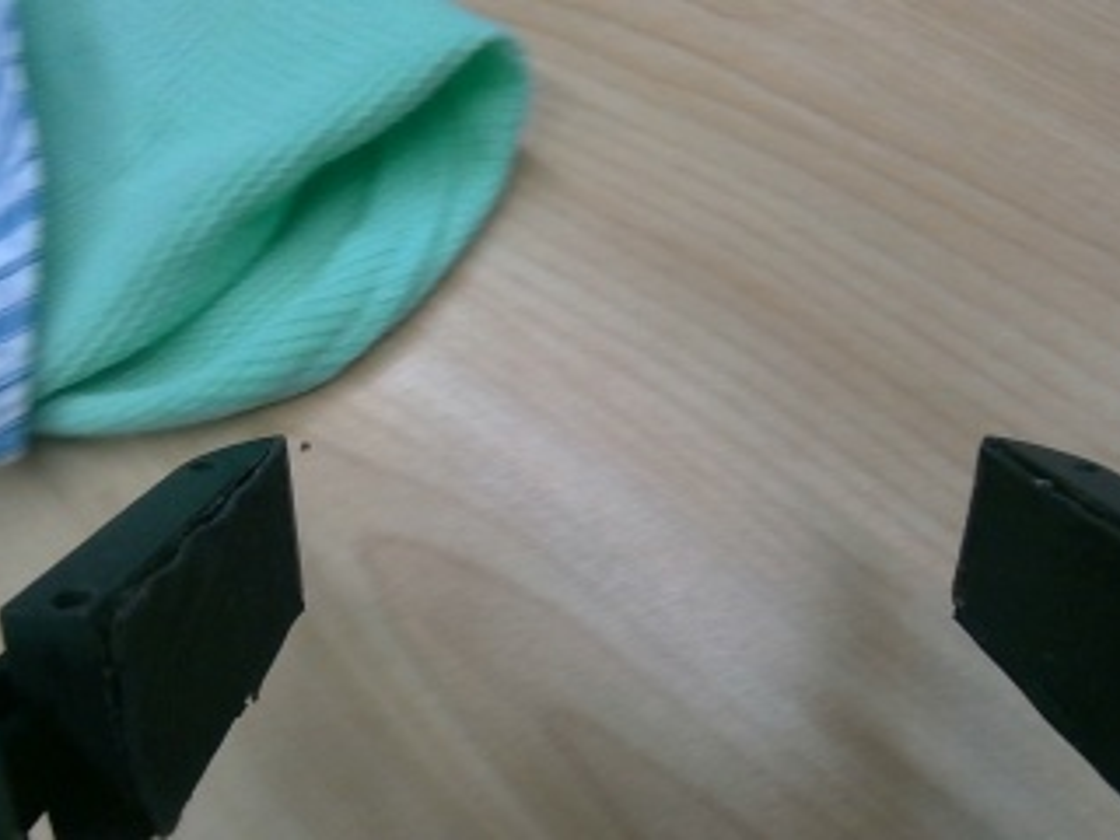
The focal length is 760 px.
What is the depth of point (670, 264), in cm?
14.0
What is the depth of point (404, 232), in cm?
13.4
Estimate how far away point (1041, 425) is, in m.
0.125
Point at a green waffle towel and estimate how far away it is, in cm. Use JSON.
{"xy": [281, 131], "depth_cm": 12.9}
